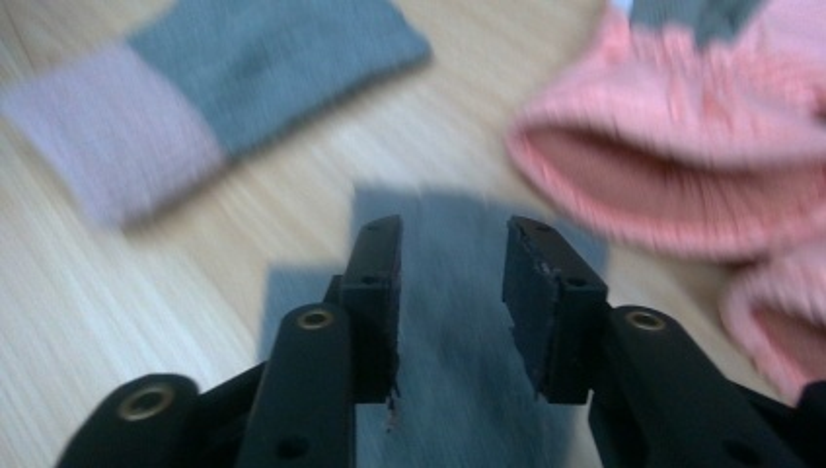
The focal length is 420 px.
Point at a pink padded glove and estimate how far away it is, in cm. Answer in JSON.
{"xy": [667, 141], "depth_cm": 12.0}
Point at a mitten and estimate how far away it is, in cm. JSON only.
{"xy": [150, 112], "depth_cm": 16.1}
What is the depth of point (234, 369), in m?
0.140
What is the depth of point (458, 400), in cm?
13.3
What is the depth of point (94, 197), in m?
0.145
